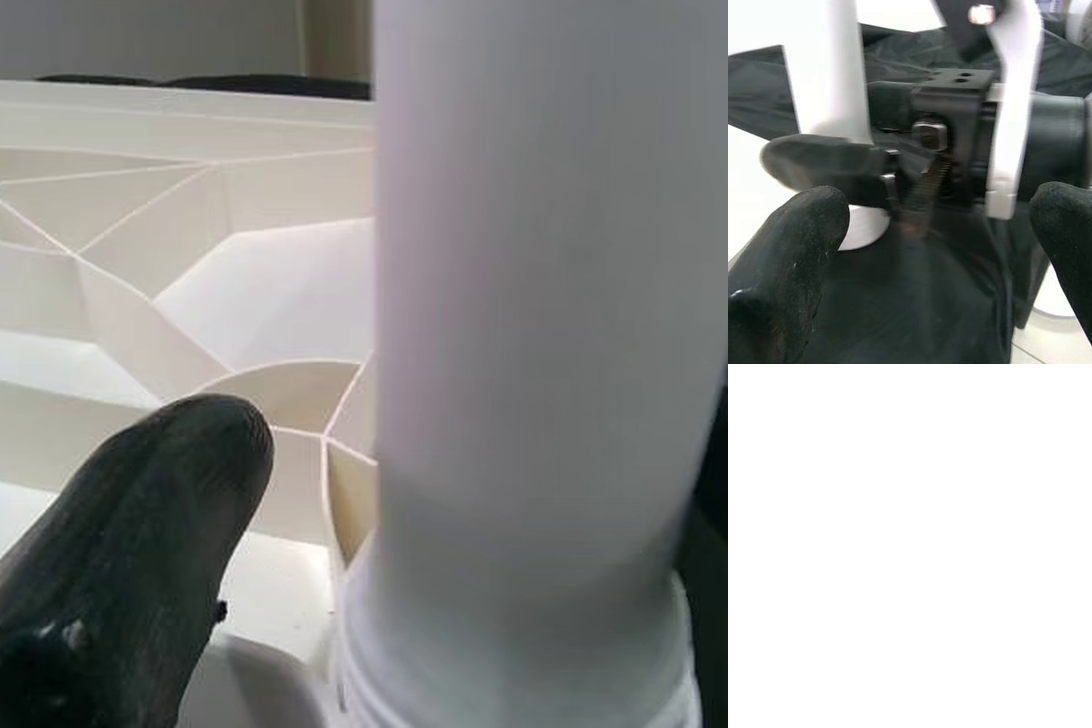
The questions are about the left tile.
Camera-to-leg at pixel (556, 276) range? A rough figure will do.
approximately 0.06 m
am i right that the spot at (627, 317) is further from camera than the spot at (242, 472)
no
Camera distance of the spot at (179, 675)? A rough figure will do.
approximately 0.07 m
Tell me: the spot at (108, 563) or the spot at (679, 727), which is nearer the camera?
the spot at (108, 563)
